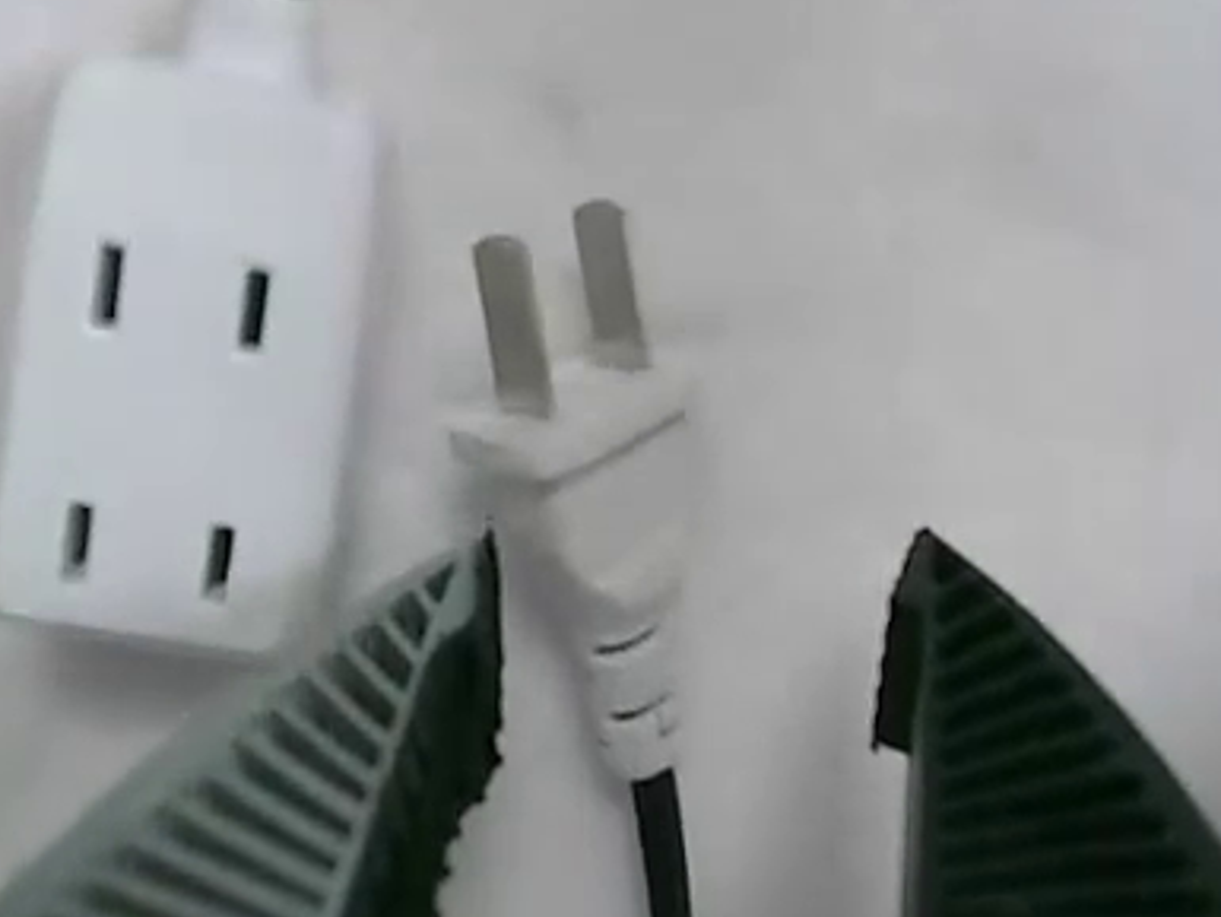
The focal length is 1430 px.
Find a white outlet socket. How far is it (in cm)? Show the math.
Location: (182, 350)
Opposite edges: (20, 290), (359, 338)
Apparent size = sqrt((359 - 20)^2 + (338 - 290)^2) = 342 px
True size ≈ 3.2 cm
Distance from the camera = focal length * true size / apparent size = 1430 * 3.2 / 342 = 13.4 cm
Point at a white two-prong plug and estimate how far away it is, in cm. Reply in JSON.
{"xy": [578, 445], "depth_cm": 13.7}
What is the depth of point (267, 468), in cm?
13.9
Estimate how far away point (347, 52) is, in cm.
13.7
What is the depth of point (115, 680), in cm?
14.8
